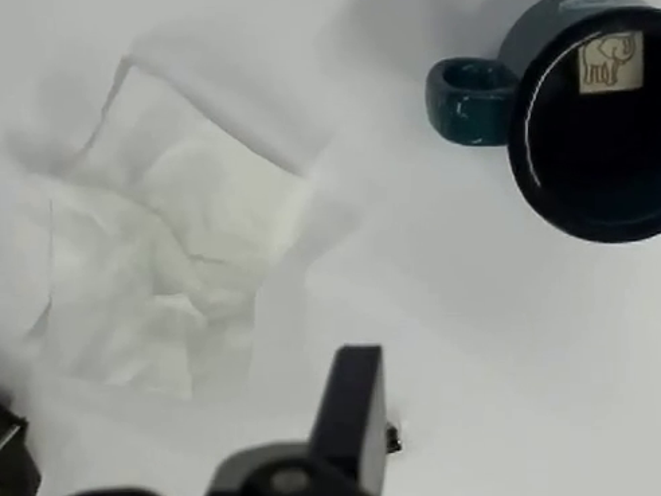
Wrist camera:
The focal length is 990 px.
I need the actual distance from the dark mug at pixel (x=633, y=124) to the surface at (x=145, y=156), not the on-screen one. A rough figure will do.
About 25 centimeters.
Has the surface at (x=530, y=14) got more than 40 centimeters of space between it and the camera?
yes
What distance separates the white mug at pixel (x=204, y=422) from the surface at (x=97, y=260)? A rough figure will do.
I don't see any white mug in this image.
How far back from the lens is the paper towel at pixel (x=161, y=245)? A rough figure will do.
Its depth is about 54 centimeters.
